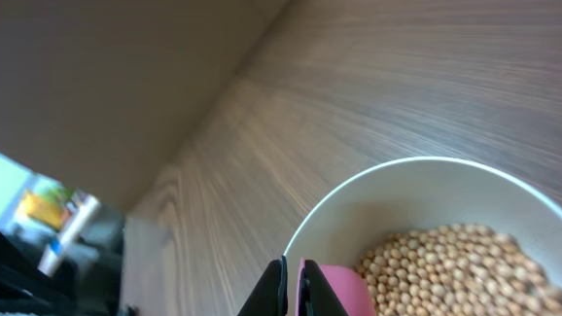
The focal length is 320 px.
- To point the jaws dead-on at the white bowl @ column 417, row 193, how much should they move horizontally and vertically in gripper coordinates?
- Right by 7.6cm / down by 2.9cm.
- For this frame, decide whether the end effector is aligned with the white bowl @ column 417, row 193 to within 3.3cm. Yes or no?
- No.
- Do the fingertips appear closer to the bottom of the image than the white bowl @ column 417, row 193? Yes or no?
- Yes.
